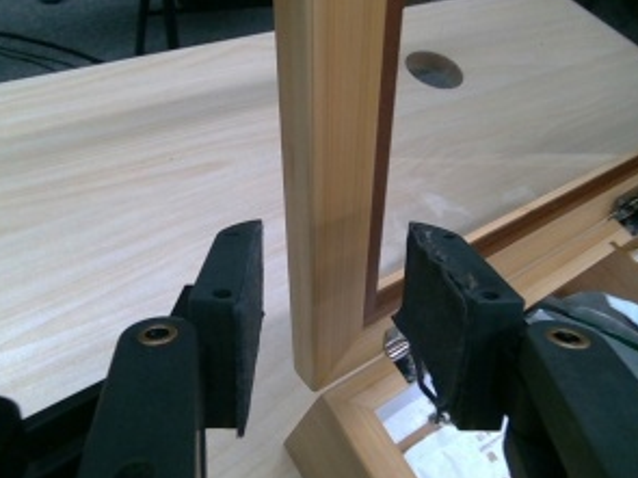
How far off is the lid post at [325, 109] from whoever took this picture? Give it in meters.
0.086
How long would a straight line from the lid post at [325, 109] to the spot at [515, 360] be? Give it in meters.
0.053
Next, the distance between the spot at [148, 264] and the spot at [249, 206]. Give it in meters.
0.067
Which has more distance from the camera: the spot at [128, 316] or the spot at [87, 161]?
spot at [87, 161]
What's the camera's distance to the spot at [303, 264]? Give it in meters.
0.119
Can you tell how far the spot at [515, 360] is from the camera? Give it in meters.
0.076
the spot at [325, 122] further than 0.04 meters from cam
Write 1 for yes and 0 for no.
1
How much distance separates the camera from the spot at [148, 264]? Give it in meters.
0.237
